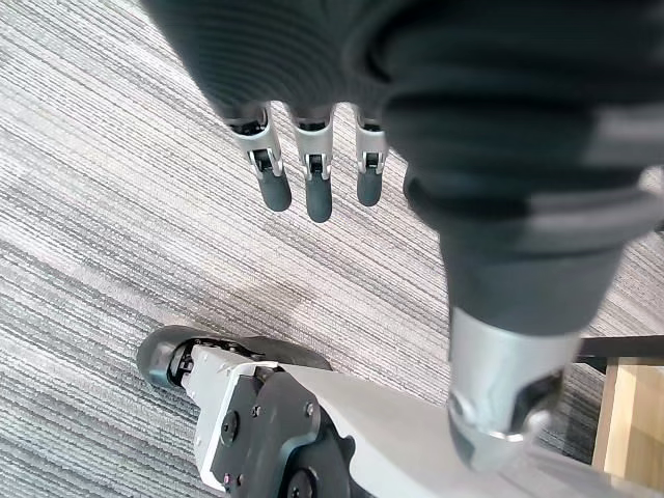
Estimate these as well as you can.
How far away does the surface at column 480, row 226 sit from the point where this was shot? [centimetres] Estimated at 4.5 centimetres.
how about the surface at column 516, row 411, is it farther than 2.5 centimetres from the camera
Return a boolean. true
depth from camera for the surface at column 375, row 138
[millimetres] Depth: 142 millimetres.
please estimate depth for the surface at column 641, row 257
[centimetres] Around 57.6 centimetres.
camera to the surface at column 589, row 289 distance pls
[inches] I'd estimate 1.9 inches.
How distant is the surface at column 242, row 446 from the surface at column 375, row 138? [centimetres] 13.6 centimetres
